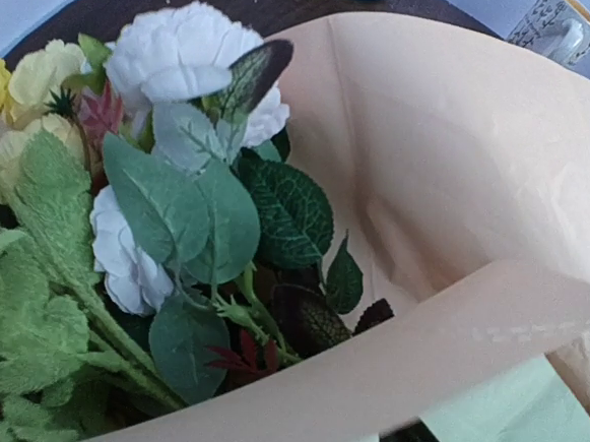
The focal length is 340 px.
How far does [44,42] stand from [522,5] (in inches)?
23.49

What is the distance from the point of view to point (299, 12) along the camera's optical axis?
286 mm

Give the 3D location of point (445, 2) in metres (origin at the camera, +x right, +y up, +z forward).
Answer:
(0.200, 0.302, 0.372)

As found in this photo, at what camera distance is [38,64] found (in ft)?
0.408

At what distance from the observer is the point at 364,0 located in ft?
1.055

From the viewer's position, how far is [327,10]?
0.974 ft

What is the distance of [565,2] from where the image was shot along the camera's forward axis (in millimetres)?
234

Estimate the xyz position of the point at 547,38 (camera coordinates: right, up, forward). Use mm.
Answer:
(277, 208, 270)

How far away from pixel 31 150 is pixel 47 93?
0.040 metres

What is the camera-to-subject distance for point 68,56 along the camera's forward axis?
0.133 metres

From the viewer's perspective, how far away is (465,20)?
36.3cm

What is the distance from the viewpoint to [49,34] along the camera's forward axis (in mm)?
233

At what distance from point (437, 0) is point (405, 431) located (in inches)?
19.24

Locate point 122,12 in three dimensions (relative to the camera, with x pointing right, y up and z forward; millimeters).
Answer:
(-164, 196, 255)

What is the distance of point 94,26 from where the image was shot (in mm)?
243
